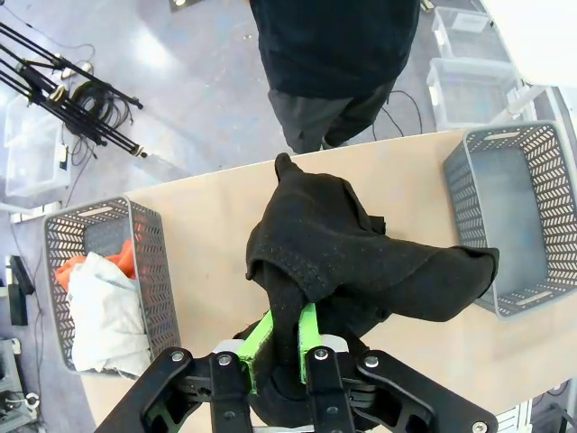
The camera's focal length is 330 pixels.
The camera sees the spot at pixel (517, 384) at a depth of 49.0 cm.
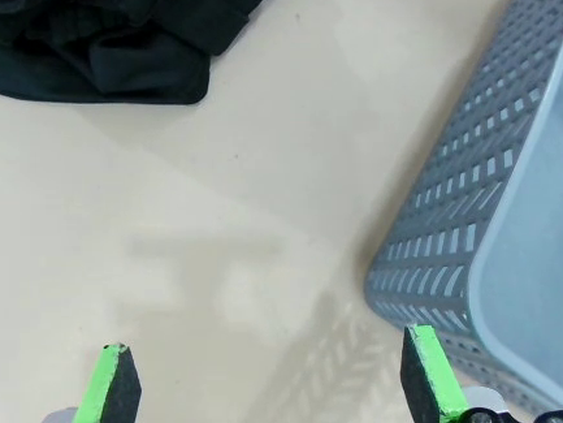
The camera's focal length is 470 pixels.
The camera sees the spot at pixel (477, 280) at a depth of 13.7 cm.
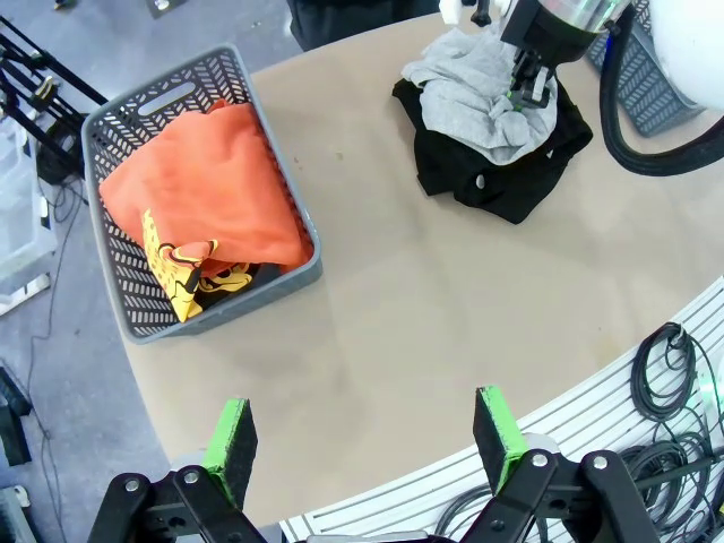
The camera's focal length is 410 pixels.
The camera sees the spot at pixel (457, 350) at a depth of 48.8 cm.
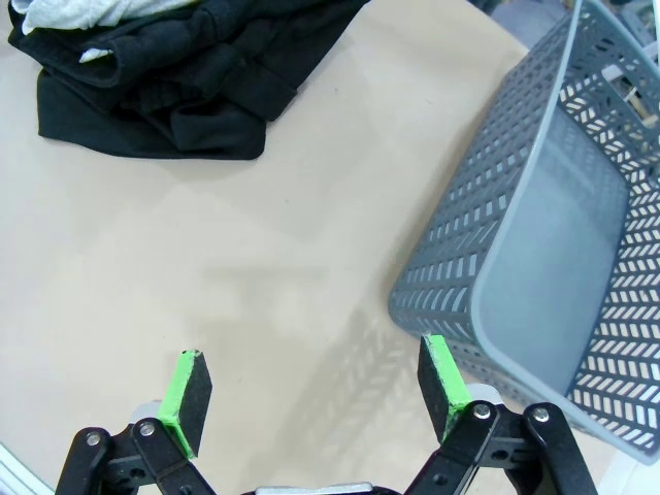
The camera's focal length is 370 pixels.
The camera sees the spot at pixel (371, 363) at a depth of 25.4 cm.
